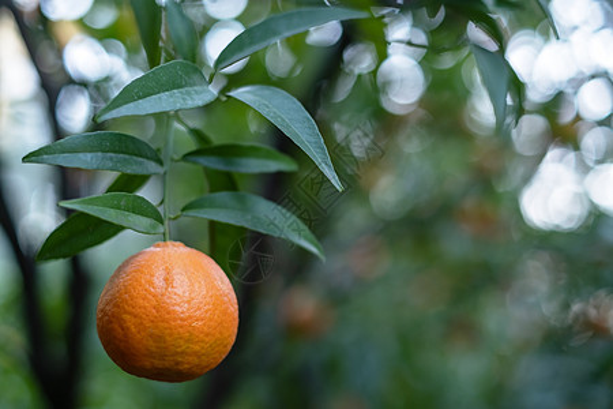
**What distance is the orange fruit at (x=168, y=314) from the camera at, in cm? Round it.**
37 cm

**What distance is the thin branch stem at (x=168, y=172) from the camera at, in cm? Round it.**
40 cm

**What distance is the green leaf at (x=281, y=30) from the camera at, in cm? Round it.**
38 cm

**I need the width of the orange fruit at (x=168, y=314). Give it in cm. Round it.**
6 cm

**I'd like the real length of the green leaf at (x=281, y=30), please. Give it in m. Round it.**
0.07 m

